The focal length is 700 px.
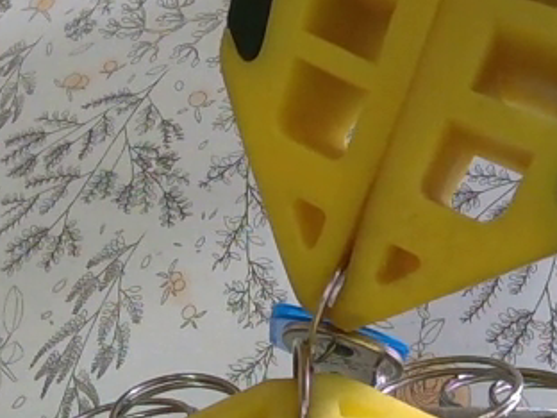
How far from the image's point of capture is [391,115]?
0.08 metres

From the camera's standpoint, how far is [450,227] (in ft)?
0.26

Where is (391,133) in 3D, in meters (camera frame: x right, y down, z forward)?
(0.013, -0.009, 0.079)

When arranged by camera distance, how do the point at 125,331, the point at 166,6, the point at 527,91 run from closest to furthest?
the point at 527,91 → the point at 125,331 → the point at 166,6

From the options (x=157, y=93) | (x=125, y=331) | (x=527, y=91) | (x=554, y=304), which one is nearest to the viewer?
(x=527, y=91)

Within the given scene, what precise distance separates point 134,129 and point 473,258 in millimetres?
270

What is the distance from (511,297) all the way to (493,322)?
0.040 ft

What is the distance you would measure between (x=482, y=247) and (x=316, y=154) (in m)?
0.02

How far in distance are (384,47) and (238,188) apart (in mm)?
229

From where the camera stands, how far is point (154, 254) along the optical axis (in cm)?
29.3

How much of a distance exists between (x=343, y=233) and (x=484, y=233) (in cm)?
1.7

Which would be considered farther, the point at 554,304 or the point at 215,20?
the point at 215,20

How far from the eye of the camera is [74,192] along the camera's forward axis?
315 millimetres

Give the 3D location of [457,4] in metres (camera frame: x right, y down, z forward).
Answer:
(0.019, -0.022, 0.071)

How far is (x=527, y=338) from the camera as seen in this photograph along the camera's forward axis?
252 millimetres

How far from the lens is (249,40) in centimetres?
8.4

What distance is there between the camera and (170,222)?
300 mm

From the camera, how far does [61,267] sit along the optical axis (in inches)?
11.67

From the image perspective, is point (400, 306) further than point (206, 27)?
No

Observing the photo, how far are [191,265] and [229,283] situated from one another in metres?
0.02

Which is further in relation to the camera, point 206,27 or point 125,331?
point 206,27

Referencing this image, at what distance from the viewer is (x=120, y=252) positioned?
0.30 meters

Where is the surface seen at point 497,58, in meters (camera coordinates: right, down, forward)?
(0.024, -0.016, 0.073)
